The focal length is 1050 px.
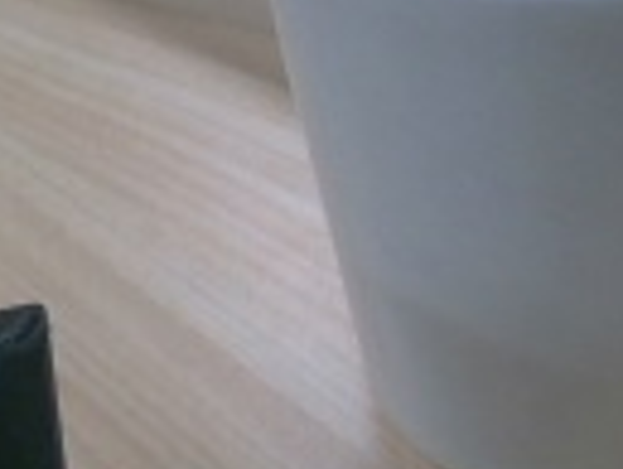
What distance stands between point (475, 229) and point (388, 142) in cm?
1.5

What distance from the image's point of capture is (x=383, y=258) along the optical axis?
136mm

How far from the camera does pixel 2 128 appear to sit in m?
0.254

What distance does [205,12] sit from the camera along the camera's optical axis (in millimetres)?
273

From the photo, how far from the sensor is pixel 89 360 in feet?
0.667

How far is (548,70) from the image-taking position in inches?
3.89

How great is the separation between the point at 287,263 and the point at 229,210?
0.020m

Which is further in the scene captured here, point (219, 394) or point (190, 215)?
point (190, 215)

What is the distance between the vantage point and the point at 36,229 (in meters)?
0.229

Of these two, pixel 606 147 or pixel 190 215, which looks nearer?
pixel 606 147

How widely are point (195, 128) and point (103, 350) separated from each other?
6.2 cm

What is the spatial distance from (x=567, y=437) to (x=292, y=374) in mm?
59

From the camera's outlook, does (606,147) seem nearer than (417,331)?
Yes

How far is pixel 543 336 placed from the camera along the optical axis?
13.2 centimetres

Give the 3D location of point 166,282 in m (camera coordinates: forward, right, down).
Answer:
(0.214, -0.028, 0.010)

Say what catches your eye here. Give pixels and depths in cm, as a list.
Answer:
- white cup (572, 70): 9.8 cm

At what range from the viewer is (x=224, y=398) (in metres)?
0.192

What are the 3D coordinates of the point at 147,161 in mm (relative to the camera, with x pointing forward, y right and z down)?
(238, -35, -16)
